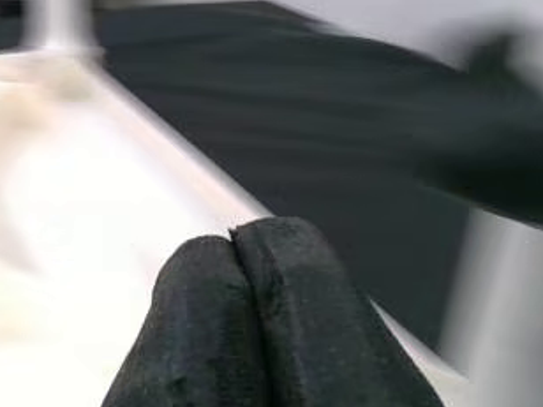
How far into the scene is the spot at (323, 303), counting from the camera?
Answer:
2.9 inches
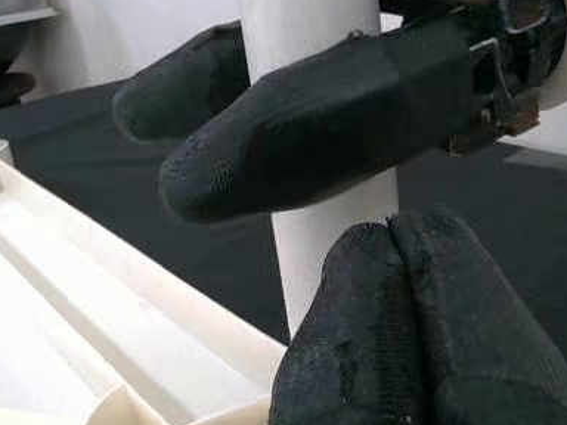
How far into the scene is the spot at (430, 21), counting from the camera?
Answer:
4.8 inches
